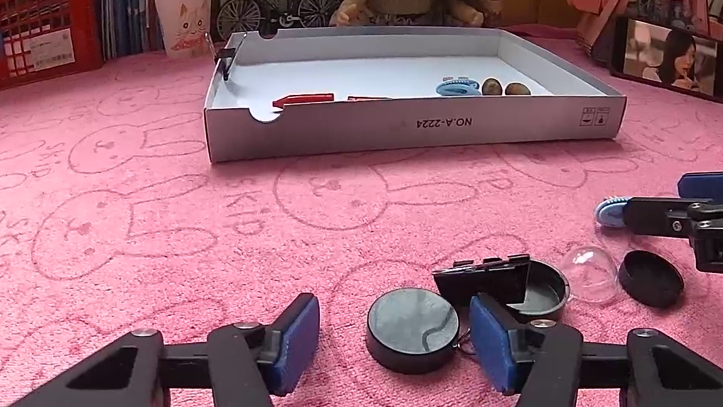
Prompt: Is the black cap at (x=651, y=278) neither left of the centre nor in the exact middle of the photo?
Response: yes

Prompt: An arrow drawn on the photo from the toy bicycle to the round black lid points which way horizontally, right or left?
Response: right

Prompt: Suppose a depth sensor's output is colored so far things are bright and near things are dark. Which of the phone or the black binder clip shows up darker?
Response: the black binder clip

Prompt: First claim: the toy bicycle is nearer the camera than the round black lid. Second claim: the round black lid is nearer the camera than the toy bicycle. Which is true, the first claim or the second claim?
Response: the second claim

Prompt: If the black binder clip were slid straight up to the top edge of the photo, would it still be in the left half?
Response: no

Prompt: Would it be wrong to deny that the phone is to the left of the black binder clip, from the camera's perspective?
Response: no

